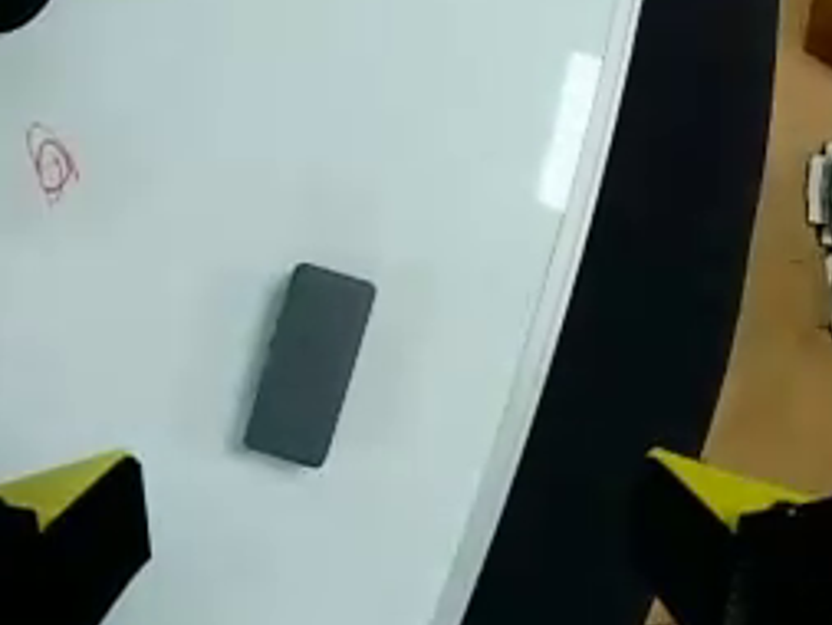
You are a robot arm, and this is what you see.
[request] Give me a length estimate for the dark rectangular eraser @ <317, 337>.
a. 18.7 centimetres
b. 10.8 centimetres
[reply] b
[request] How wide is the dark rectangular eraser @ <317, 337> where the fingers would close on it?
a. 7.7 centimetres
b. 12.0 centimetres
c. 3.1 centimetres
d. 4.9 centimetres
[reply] d
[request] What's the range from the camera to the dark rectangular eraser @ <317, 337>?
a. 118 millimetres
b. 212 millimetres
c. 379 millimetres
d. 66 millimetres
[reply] c
